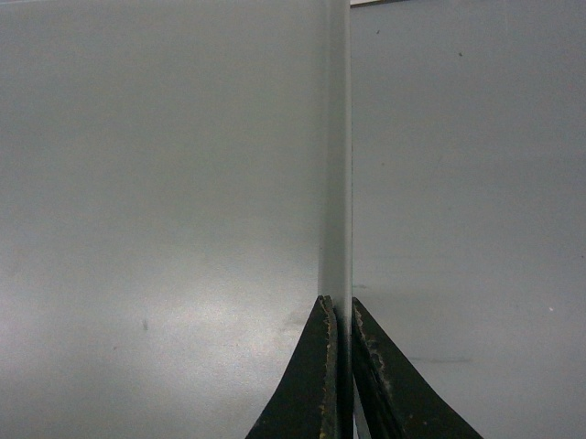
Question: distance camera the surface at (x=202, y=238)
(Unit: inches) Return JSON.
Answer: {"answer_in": 4.6}

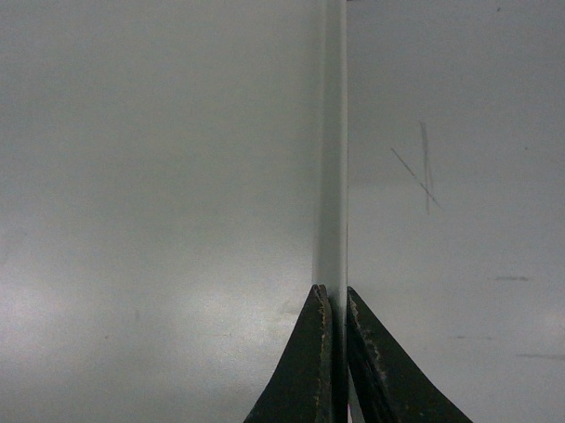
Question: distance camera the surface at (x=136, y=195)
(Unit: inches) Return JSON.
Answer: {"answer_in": 5.0}

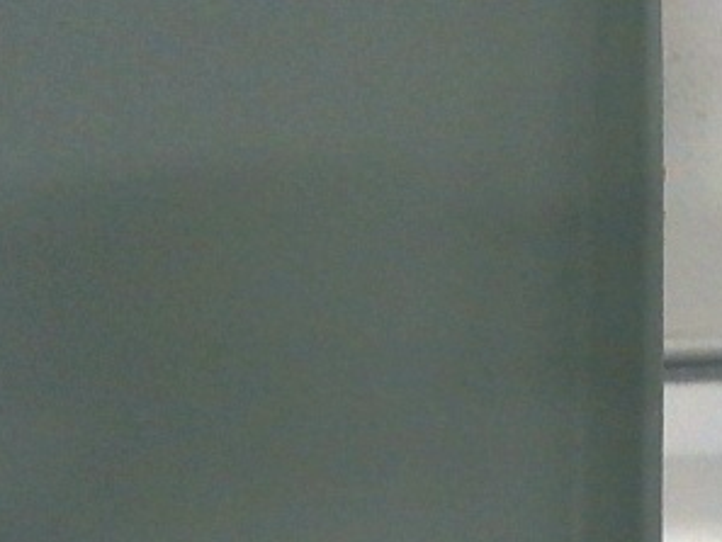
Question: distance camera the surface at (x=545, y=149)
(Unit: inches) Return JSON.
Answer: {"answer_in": 5.0}

